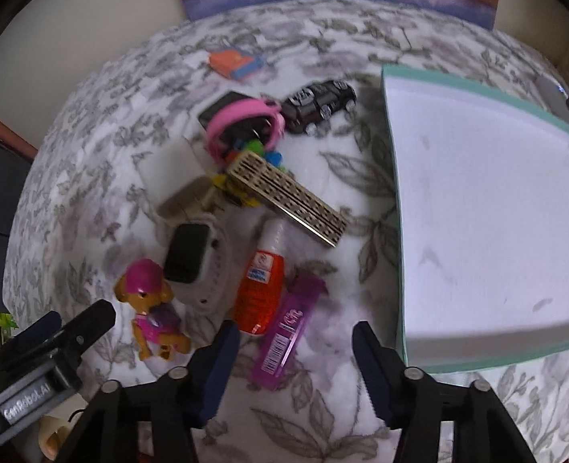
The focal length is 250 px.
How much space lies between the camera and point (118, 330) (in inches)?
7.09

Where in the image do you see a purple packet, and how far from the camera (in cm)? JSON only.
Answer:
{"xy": [286, 336], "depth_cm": 14.1}

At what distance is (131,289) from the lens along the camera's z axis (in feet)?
0.494

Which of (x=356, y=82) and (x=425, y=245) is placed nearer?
(x=425, y=245)

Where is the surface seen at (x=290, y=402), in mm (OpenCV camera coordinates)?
(3, 113, 136)

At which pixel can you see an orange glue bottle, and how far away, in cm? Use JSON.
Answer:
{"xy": [263, 282], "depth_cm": 14.7}

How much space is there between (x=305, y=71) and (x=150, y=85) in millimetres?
217

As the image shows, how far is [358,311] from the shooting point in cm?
14.7

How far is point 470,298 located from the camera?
0.423 feet

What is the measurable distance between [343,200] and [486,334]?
0.145 m

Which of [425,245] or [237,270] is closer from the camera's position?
[425,245]

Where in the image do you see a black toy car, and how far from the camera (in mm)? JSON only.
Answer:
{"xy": [319, 101], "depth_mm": 175}

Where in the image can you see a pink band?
(244, 114)

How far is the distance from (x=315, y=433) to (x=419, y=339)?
0.314 feet

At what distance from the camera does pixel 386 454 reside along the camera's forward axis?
4.21 inches

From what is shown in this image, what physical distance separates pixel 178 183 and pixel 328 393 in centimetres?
16.6

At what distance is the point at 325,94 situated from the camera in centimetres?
17.4

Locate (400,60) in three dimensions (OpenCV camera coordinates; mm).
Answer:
(124, -196, 204)

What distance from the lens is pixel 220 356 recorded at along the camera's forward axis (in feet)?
0.276

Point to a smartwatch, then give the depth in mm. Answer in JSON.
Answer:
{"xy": [198, 262], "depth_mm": 130}

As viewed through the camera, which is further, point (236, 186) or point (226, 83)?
point (226, 83)

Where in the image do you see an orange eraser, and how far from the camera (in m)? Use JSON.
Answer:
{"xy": [234, 63], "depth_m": 0.221}

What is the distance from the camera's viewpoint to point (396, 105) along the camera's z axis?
0.601 ft
